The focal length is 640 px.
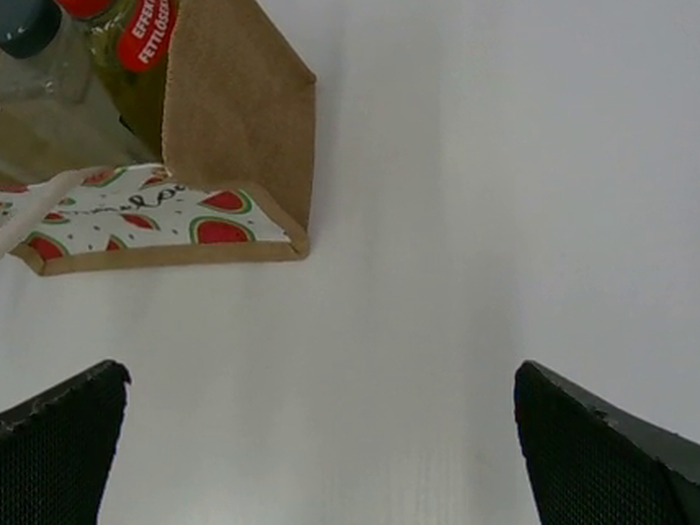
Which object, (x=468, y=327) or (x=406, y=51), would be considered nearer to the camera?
(x=468, y=327)

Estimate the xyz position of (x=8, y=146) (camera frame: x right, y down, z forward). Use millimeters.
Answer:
(-189, -64, 350)

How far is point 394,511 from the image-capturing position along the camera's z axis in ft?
1.15

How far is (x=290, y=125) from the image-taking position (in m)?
0.42

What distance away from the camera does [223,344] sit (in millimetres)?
414

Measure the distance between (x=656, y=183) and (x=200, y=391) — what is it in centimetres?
30.0

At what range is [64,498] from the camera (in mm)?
112

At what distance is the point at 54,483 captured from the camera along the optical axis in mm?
108

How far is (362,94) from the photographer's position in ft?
1.45

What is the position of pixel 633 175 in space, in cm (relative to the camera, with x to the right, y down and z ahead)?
(16.2, -4.9, 37.0)

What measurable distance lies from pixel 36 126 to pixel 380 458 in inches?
10.22

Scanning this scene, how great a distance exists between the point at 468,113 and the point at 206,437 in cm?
26.4

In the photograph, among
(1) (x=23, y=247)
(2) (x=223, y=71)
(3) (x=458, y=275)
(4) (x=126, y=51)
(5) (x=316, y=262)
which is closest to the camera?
(4) (x=126, y=51)

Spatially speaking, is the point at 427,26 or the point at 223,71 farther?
the point at 427,26

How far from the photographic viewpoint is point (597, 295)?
1.164 ft

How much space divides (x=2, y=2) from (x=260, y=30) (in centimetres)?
13.9

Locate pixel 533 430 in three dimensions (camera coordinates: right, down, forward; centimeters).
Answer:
(3.9, 3.6, 13.6)

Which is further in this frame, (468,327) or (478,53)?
(478,53)

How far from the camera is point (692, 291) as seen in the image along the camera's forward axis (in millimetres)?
341

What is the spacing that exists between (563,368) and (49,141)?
0.30 m

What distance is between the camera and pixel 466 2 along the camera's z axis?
44.1cm

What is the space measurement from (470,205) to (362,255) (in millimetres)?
73

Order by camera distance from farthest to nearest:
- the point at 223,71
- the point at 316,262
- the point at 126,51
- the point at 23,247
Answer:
the point at 23,247 → the point at 316,262 → the point at 223,71 → the point at 126,51
